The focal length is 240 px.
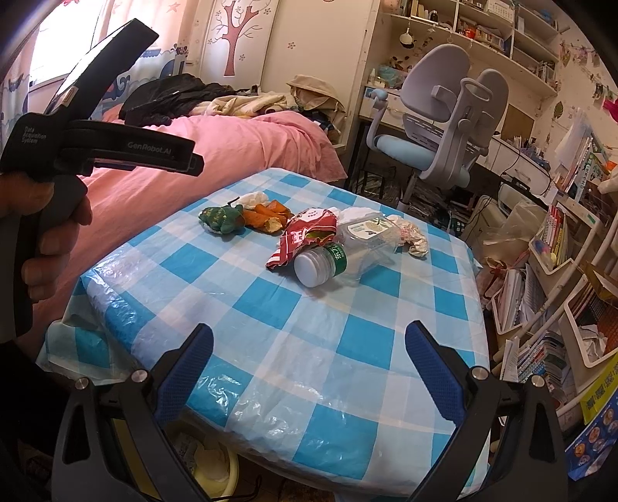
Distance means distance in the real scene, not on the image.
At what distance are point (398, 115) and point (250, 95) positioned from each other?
0.799 metres

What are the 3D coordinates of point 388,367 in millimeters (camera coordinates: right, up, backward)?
(77, -103, -203)

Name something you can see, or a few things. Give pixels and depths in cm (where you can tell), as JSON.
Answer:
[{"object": "blue-and-white checked cloth", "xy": [348, 348], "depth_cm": 21.5}, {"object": "green knitted toy", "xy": [222, 218], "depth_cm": 30.9}, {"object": "pink cover", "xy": [225, 152], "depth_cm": 47.4}, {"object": "crumpled white tissue", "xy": [253, 199], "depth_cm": 38.5}, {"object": "red snack wrapper", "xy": [305, 236], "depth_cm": 25.3}, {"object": "clear plastic bottle", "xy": [340, 255]}]

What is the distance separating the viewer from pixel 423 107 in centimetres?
58.8

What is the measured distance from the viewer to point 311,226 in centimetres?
26.6

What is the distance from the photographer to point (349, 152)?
1.312 m

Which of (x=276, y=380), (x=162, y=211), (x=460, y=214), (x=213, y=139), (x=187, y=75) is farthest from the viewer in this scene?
(x=460, y=214)

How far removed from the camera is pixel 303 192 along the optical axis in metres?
0.475

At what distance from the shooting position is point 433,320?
0.261 metres

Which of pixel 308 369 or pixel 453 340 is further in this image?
pixel 453 340

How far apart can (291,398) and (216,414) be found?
6.1 cm

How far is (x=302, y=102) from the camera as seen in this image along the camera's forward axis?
1049 millimetres

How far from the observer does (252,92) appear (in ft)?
3.598

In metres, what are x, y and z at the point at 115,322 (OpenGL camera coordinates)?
(-0.191, -0.063, -0.171)

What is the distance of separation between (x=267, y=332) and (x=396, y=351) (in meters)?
0.132

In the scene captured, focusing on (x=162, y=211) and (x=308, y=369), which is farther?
(x=162, y=211)

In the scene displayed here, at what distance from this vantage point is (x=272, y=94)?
102.3 cm

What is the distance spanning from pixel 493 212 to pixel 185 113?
1.524m
